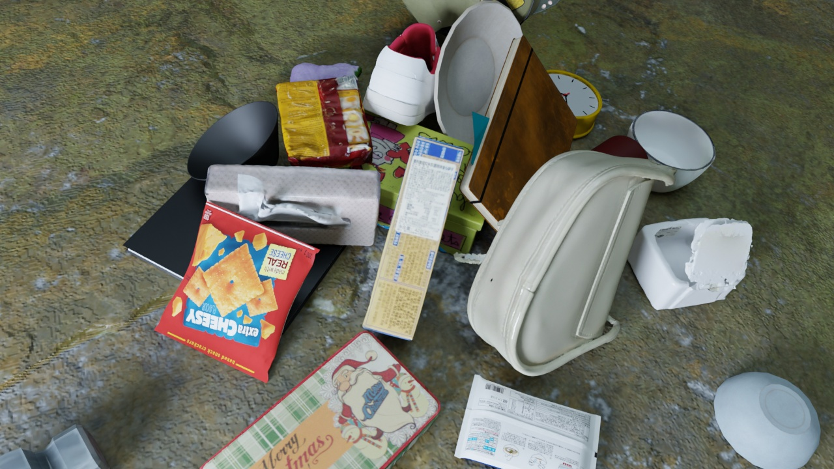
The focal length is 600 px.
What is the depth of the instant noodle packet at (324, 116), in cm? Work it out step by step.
Edges: (279, 121), (366, 121)
True span ≈ 10.0 cm
Apparent span = 366 - 279 = 87 px
Distance from the camera = focal length * true span / apparent span = 600 * 10.0 / 87 = 69.0 cm
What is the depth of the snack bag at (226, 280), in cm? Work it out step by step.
Edges: (261, 224), (208, 356)
True span ≈ 14.4 cm
Apparent span = sqrt((261 - 208)^2 + (356 - 224)^2) = 142 px
Distance from the camera = focal length * true span / apparent span = 600 * 14.4 / 142 = 60.8 cm
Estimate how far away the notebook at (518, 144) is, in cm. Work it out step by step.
Edges: (524, 37), (496, 229)
True span ≈ 23.2 cm
Apparent span = sqrt((524 - 496)^2 + (229 - 37)^2) = 194 px
Distance from the camera = focal length * true span / apparent span = 600 * 23.2 / 194 = 71.8 cm
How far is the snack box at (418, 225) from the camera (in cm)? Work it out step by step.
Edges: (439, 141), (385, 334)
True span ≈ 21.2 cm
Apparent span = sqrt((439 - 385)^2 + (334 - 141)^2) = 200 px
Distance from the camera = focal length * true span / apparent span = 600 * 21.2 / 200 = 63.6 cm
